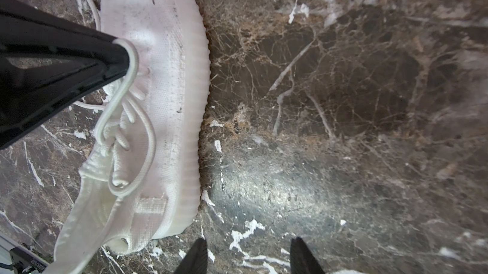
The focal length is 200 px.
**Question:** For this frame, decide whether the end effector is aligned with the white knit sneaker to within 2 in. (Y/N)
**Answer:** N.

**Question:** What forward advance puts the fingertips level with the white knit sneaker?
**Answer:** 2.3 in.

